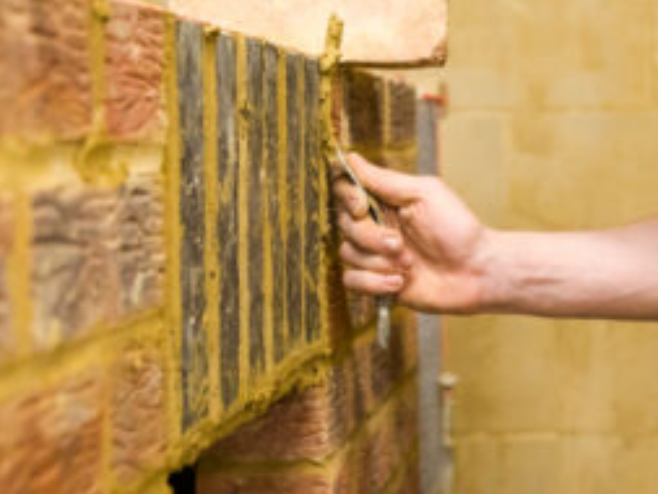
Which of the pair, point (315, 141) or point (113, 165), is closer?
point (113, 165)

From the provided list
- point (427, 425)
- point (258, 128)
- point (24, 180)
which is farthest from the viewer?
point (427, 425)

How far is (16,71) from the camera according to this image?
75 cm

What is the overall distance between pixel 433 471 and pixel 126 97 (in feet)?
5.39

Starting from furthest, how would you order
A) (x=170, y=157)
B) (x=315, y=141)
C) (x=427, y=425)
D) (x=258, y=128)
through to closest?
(x=427, y=425)
(x=315, y=141)
(x=258, y=128)
(x=170, y=157)

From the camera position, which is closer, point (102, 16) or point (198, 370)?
point (102, 16)

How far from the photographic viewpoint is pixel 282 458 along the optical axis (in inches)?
58.0

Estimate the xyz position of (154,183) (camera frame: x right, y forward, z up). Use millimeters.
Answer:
(-126, 982, 48)

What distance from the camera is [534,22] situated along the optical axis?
8.86ft

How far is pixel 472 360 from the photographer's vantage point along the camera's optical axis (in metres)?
2.80

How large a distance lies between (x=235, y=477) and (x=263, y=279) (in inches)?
13.0

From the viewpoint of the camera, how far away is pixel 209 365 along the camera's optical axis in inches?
43.5

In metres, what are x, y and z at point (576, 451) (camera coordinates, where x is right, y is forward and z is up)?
(0.54, 2.77, -0.45)

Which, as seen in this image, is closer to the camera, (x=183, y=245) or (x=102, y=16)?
(x=102, y=16)

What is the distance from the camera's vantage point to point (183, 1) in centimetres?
152

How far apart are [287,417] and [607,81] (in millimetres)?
1468

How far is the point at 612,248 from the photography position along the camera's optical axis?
1638 millimetres

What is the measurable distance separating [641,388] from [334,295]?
1.38 m

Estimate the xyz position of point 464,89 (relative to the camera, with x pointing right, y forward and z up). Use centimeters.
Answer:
(29, 274, 34)

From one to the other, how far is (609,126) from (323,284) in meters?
1.38

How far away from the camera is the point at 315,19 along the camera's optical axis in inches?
59.9

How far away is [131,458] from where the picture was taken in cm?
95

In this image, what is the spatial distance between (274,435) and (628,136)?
146 centimetres
